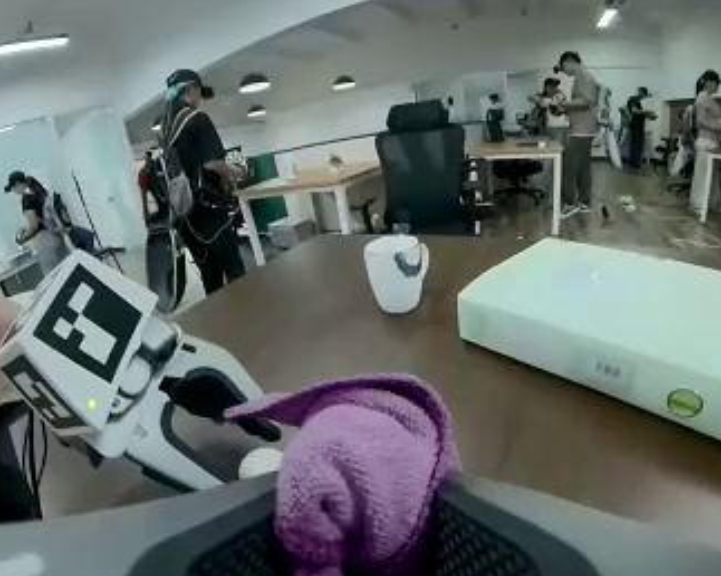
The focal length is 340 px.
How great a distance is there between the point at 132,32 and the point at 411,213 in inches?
186.56

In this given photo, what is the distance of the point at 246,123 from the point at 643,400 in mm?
5770

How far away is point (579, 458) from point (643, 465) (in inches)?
2.05

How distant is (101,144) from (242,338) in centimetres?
595.7

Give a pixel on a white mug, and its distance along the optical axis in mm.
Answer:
(393,273), 438 mm

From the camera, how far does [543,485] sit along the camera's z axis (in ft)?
0.67

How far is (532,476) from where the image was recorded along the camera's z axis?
0.21 metres

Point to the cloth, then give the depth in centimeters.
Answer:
(360,483), 7.7 centimeters

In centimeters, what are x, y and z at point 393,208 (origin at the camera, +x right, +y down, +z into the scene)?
(19.6, -47.1, 196.8)

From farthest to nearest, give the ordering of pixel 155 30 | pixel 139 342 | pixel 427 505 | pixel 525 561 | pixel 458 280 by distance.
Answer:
pixel 155 30
pixel 458 280
pixel 139 342
pixel 427 505
pixel 525 561

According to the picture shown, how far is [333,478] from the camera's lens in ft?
0.24

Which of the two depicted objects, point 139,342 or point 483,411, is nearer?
point 139,342

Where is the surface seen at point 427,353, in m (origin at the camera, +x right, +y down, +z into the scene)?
(0.077, 0.075, 0.377)

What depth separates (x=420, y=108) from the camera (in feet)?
5.82

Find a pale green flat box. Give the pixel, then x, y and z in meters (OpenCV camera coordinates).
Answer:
(632, 336), at (0.231, 0.039, 0.236)

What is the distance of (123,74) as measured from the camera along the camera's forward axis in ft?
12.65

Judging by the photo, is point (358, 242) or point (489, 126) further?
point (489, 126)

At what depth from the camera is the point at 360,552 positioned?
0.08 m

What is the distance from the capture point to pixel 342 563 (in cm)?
7.8

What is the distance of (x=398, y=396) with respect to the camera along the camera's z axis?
0.10m
